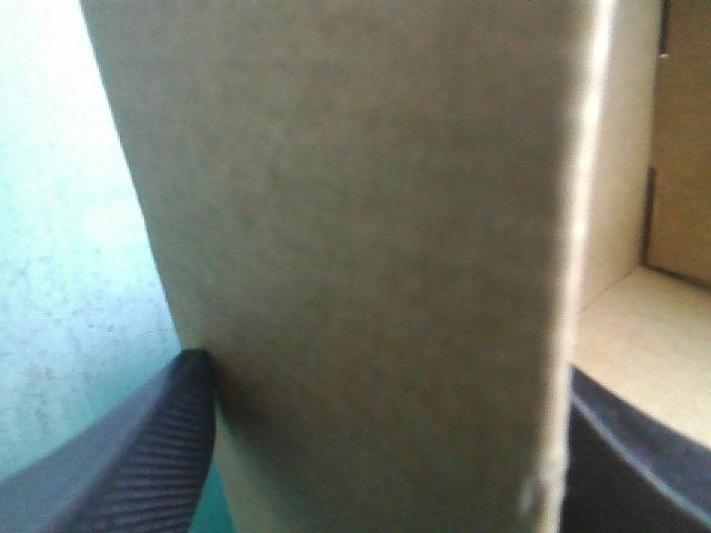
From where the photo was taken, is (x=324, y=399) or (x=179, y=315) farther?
(x=179, y=315)

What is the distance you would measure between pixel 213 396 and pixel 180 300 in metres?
0.02

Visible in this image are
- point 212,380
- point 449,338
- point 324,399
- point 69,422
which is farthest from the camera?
point 69,422

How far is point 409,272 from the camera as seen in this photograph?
6.9 centimetres

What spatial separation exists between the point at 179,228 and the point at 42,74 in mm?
308

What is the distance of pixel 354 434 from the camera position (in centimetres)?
8.9

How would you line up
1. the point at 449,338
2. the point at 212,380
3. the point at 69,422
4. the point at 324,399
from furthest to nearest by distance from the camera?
the point at 69,422, the point at 212,380, the point at 324,399, the point at 449,338

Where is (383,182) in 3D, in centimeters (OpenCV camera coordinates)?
(0.4, -0.7, 6.7)

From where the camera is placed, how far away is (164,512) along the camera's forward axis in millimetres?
92

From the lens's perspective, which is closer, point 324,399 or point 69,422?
point 324,399

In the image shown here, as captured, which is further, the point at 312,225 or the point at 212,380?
the point at 212,380

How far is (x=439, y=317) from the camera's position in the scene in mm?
69

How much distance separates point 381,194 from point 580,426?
0.05 meters

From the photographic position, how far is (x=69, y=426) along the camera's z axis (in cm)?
28.5

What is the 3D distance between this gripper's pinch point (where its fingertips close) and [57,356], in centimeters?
23.7

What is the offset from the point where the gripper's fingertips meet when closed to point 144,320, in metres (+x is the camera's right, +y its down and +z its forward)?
(-0.122, 0.016, 0.202)

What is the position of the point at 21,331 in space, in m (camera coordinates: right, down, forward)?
(-0.173, 0.048, 0.291)

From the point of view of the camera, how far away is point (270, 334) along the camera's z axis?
96 millimetres

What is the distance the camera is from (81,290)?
0.31m

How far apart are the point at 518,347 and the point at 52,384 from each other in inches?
11.50

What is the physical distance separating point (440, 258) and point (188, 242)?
0.06 meters

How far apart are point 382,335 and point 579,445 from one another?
0.118 feet

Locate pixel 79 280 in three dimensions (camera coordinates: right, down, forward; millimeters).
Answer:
(-154, 23, 314)

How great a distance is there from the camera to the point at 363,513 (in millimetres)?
96

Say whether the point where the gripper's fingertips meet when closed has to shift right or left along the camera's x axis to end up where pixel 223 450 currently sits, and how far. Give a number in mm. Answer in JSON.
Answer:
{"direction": "left", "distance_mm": 32}

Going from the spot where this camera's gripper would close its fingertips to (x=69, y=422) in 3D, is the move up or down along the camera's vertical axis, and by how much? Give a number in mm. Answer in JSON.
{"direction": "down", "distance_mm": 63}

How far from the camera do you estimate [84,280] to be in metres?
0.32
